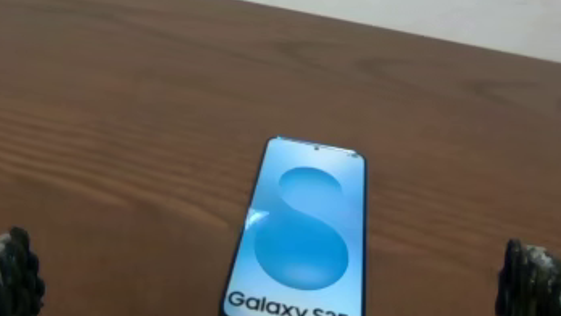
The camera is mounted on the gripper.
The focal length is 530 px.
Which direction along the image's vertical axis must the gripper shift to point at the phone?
down

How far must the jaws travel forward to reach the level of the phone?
140 millimeters

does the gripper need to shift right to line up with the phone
yep

